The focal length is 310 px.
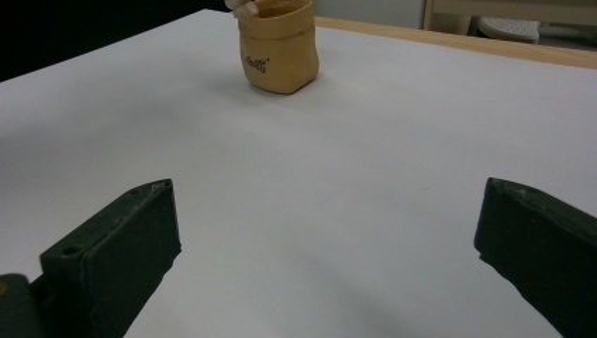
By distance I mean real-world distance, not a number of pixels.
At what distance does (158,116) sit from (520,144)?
0.327m

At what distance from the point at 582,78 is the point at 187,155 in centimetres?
35.6

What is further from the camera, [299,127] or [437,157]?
[299,127]

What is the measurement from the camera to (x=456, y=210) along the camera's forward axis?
184mm

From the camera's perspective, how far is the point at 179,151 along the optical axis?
270 mm

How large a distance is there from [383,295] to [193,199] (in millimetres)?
143

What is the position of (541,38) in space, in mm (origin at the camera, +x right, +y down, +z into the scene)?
(1240, -662, 1547)

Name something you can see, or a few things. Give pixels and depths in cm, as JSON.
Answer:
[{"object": "tan pouch", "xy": [278, 48], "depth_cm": 28.6}]

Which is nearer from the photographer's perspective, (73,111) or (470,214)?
(470,214)

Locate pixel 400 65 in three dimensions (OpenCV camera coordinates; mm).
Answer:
(113, -114, 337)

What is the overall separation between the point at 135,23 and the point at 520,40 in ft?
5.598

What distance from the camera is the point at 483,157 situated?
21.4 cm

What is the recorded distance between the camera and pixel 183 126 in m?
0.300

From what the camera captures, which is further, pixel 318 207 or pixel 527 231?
pixel 318 207

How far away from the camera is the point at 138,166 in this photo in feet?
0.852

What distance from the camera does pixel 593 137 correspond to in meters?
0.214

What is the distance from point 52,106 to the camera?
377 millimetres

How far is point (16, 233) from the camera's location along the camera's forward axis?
0.219 meters
